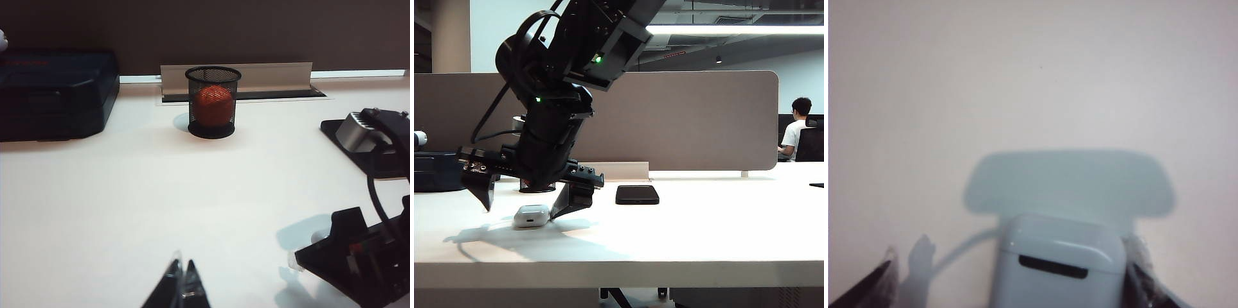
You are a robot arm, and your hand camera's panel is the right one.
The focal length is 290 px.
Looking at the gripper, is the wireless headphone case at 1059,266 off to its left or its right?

right

